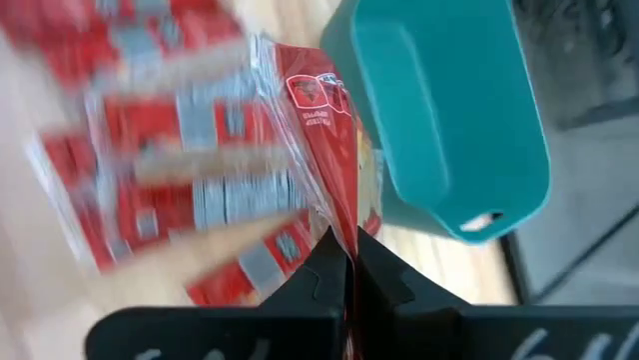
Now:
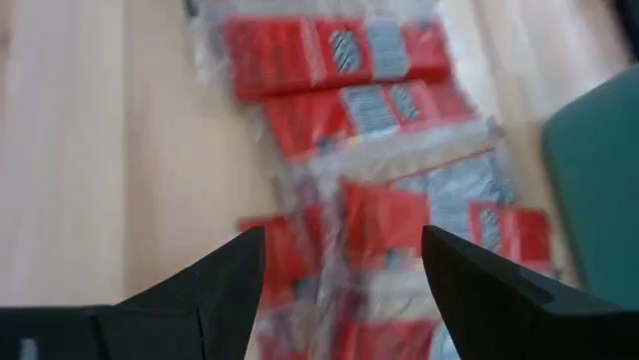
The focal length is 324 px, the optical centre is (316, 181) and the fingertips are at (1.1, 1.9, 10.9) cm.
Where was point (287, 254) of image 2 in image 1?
[81, 155]
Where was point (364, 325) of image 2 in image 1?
[138, 187]
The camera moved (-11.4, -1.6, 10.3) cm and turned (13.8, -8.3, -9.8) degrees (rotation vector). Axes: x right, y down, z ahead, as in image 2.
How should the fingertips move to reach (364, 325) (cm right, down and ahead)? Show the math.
In image 1: (138, 187)
Lens distortion: small
With the camera's turn undone = (138, 187) rotated by (-13.8, 8.3, 9.8) degrees = (187, 238)
Disparity in x = 187 − 364 = -177 px
Pixels from centre = 187 − 316 = -129 px
Depth = (focal length × move right − pixels from centre × move ahead) ÷ disparity = (324 × (-11.4) − (-129) × 10.3) ÷ (-177) = (-3693.6 − (-1328.7)) ÷ (-177) = -2364.9 ÷ (-177) = 13.4 cm
Right of the camera = (x − centre x) × depth ÷ focal length = (364 − 316) × 13.4 ÷ 324 = 2.0 cm
Down from the camera = (y − centre y) × depth ÷ focal length = (325 − 181) × 13.4 ÷ 324 = 6.0 cm
From the fingertips = (right, down, depth) − fingertips = (2.0, 6.0, 13.4) − (1.1, 1.9, 10.9) = (0.9, 4.1, 2.5) cm
Between the fingers? no
